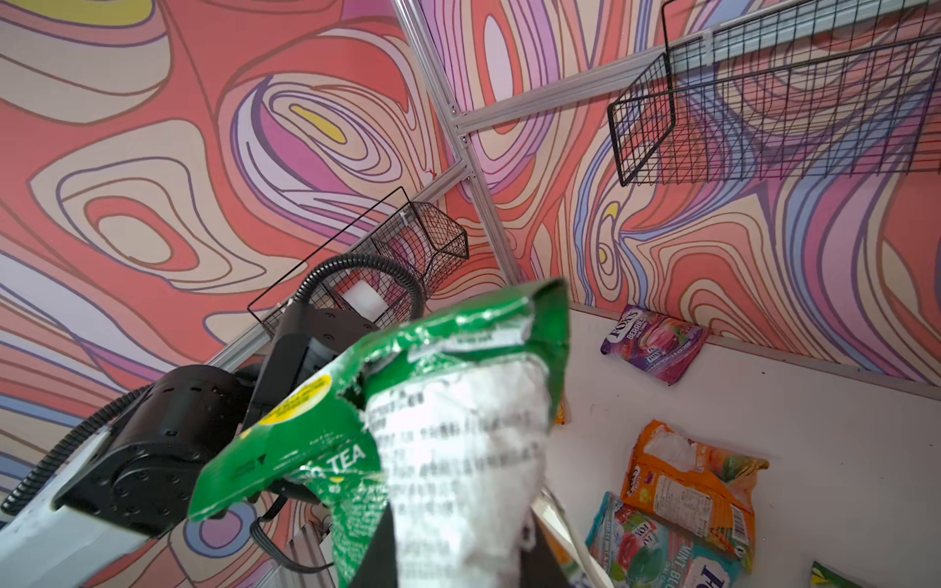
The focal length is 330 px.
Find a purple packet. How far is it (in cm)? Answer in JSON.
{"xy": [655, 341], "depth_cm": 61.0}
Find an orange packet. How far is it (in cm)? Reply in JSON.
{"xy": [687, 480], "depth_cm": 42.4}
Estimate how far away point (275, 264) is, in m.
0.58
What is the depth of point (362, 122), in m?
0.64
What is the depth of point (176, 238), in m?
0.50
